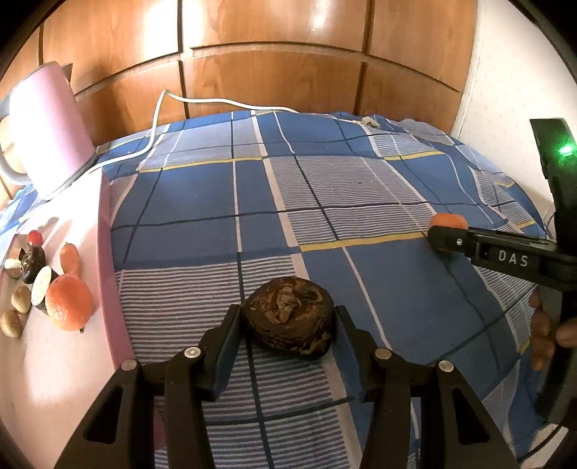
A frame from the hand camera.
Prompt: Need depth of the blue checked bedcover seen at 361,188 from the camera. (in centimeters) Leave out the unit.
Response: 22.6

Prompt: the surface at 404,192 vs the surface at 218,249, which is further away
Response: surface at 404,192

Prompt: depth of the orange seen at 449,219
(in centimeters) Leave out the unit.
Response: 15.3

Prompt: Can you measure the blue checked bedcover seen at 361,188 to the orange seen at 449,219? (in centimeters) Leave out the unit.
Response: 10.3

